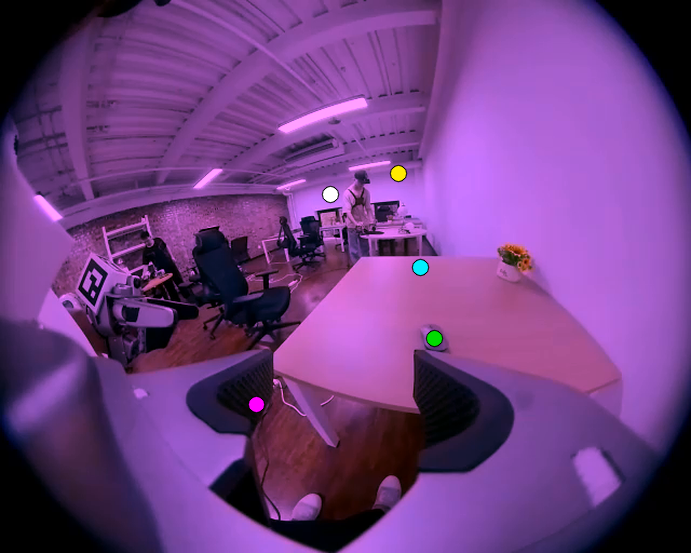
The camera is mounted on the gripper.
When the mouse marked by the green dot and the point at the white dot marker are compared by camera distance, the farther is the point at the white dot marker.
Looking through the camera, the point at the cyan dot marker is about 0.93 m away.
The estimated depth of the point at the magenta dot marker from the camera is 0.06 m.
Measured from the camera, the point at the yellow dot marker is 5.07 m away.
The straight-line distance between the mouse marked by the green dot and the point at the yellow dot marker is 6.16 m.
